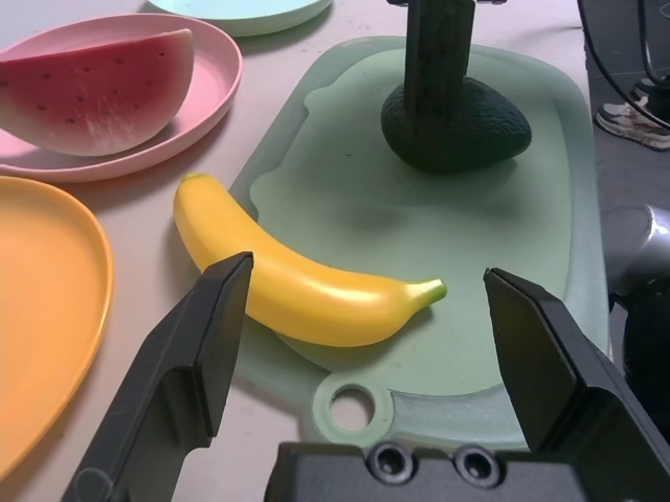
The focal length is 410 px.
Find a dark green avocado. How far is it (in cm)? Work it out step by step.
Pixel: (487, 131)
Endpoints: (385, 134), (524, 117)
Span in the image = √((524 − 385)² + (134 − 117)²) = 140 px
Real span ≈ 8.5 cm
Distance from the camera = focal length × real span ÷ span in the image = 410 × 8.5 ÷ 140 = 24.9 cm
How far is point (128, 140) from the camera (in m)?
0.27
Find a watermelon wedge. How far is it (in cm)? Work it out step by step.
Pixel: (91, 101)
Endpoints: (90, 47), (108, 153)
Span in the image = √((108 − 90)² + (153 − 47)²) = 108 px
Real span ≈ 6.4 cm
Distance from the camera = focal length × real span ÷ span in the image = 410 × 6.4 ÷ 108 = 24.3 cm
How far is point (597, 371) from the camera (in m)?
0.08
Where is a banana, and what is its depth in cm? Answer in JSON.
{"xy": [312, 302], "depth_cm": 17.7}
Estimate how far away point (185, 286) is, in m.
0.23
